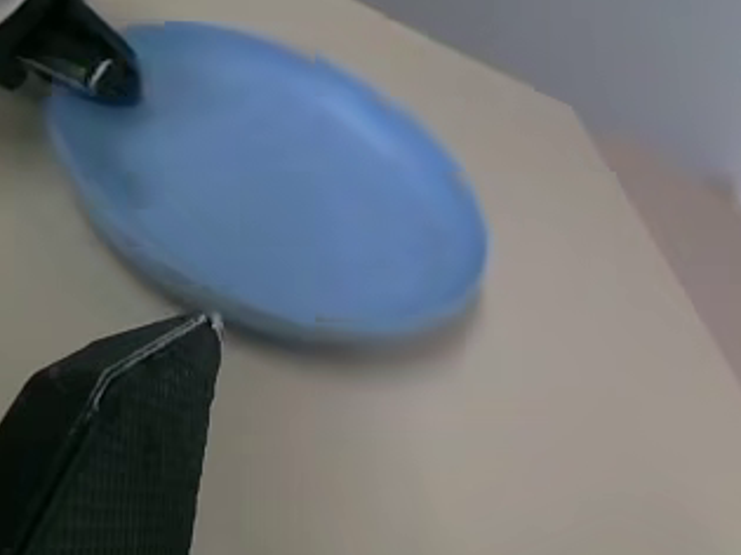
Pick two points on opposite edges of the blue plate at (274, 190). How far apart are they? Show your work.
Actual span ≈ 19.9 cm
Edge pixels: (49, 100), (482, 273)
Apparent span = √((482 - 49)² + (273 - 100)²) = 466 px
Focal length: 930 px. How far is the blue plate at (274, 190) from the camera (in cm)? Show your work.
Distance from the camera = focal length · actual span / apparent span = 930 · 19.9 / 466 = 39.7 cm
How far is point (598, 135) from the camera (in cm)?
77.3
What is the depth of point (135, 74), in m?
0.368
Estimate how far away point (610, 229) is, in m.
0.638
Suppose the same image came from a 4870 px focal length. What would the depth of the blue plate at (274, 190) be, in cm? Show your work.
Distance from the camera = focal length · actual span / apparent span = 4870 · 19.9 / 466 = 208.0 cm
